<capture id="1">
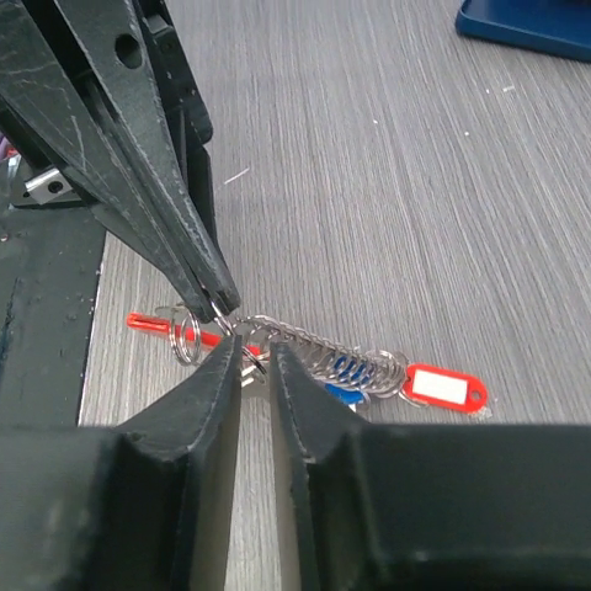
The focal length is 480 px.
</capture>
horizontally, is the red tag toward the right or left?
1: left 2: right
2
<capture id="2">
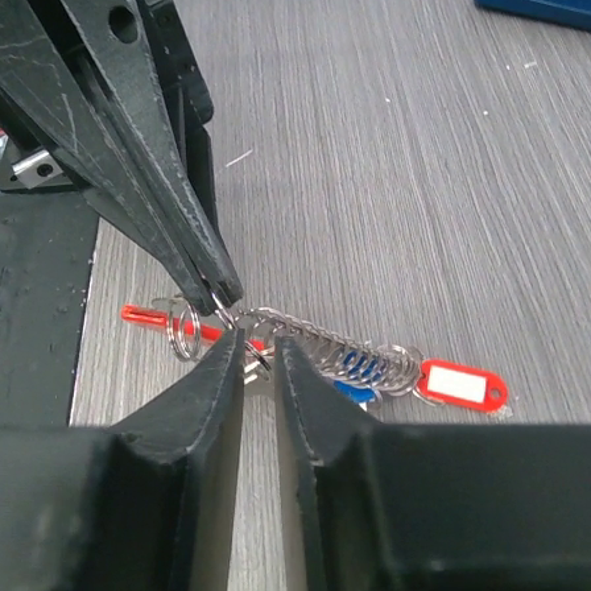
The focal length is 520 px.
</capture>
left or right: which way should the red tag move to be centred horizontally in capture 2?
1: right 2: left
2
